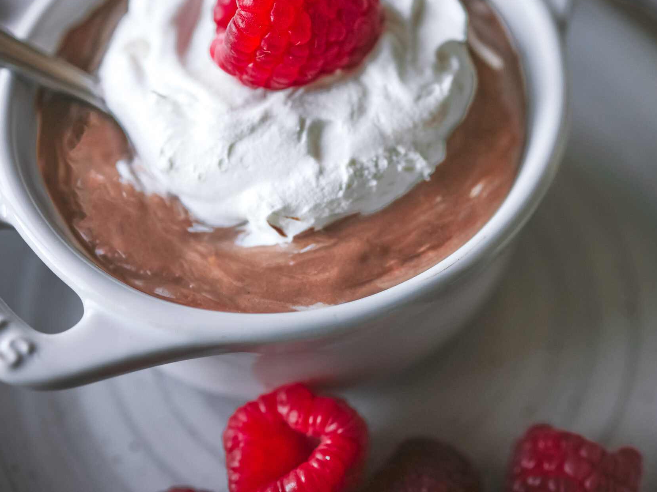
- Need depth of the fresh raspberry at (291, 18) from the camera.
(A) 283 mm
(B) 191 mm
- B
- Does the camera see the swirl of whipped cream at (287, 126) from a shorter distance than the surface at (642, 108)?
(A) Yes
(B) No
- A
- If I'm looking through this camera, how far away is the surface at (416, 158)?
(A) 199 mm
(B) 118 mm
- A
